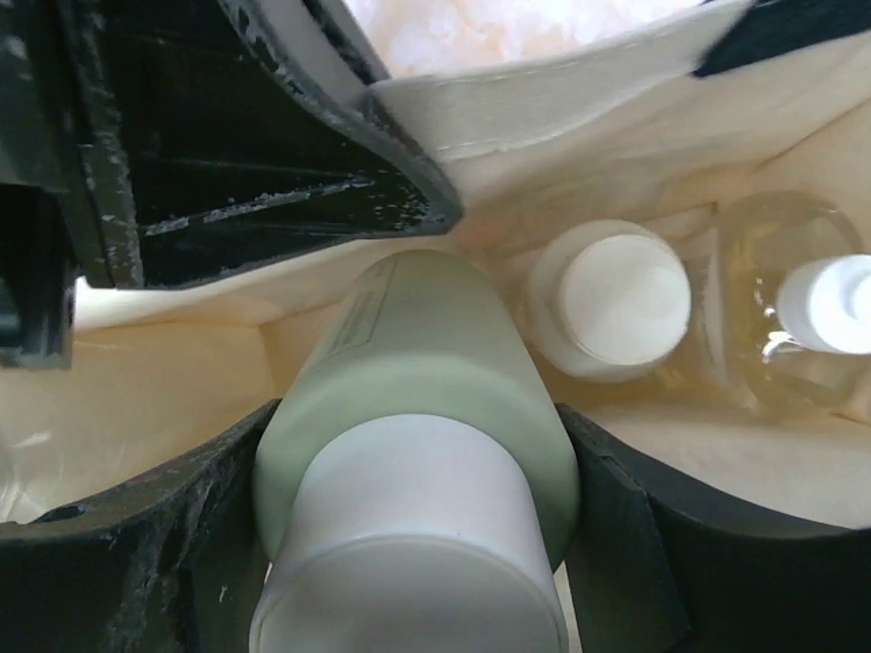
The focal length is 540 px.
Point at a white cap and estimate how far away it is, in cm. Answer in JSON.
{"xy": [824, 298], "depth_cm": 15.6}
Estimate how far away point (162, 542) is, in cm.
6.8
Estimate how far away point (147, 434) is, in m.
0.195
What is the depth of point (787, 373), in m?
0.192
